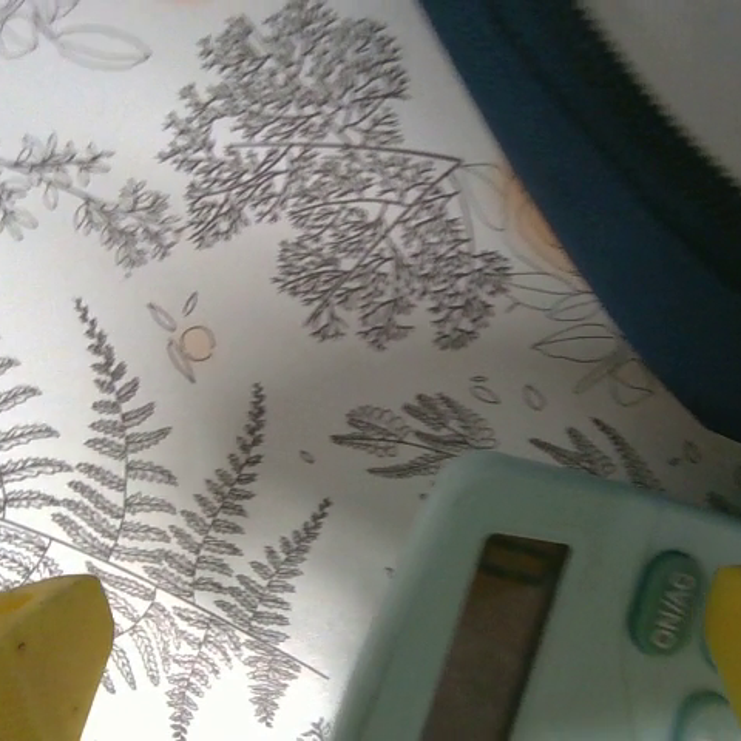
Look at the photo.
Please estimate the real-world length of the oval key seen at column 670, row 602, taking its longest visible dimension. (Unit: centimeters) 1.8 cm
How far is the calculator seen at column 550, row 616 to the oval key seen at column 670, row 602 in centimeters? 2.3 cm
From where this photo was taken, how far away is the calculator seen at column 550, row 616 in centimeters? 9.3 cm
